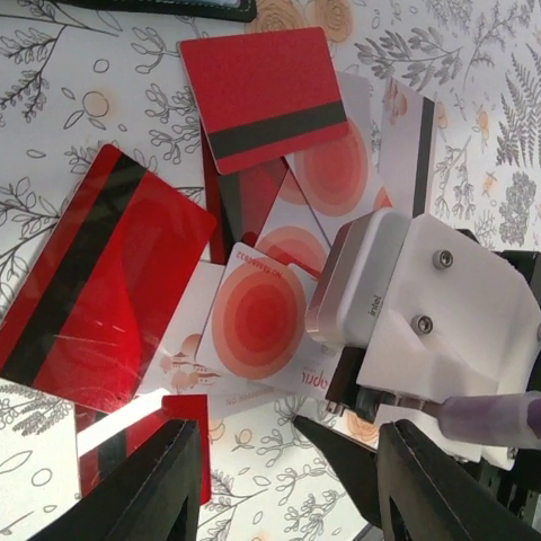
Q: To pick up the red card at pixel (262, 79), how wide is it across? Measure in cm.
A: Approximately 5.3 cm.
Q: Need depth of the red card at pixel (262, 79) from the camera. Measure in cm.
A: Somewhere near 21.5 cm.
